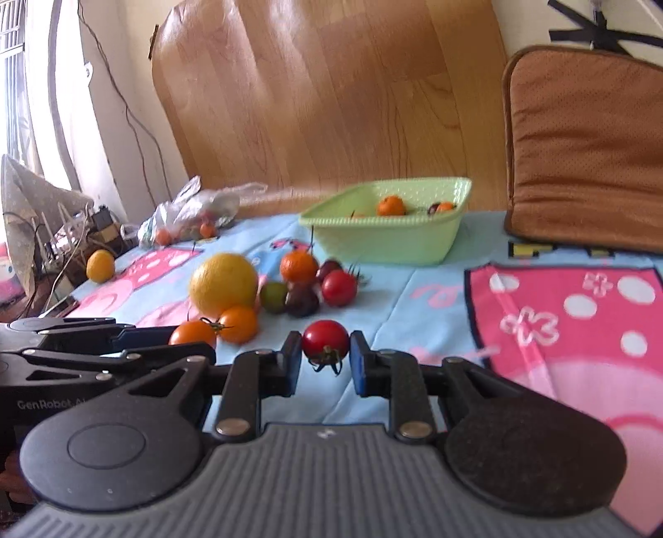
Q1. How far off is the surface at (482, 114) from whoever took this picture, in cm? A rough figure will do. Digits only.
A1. 36

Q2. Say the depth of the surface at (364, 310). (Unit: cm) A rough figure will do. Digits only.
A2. 24

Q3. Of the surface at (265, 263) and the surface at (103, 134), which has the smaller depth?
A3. surface at (265, 263)

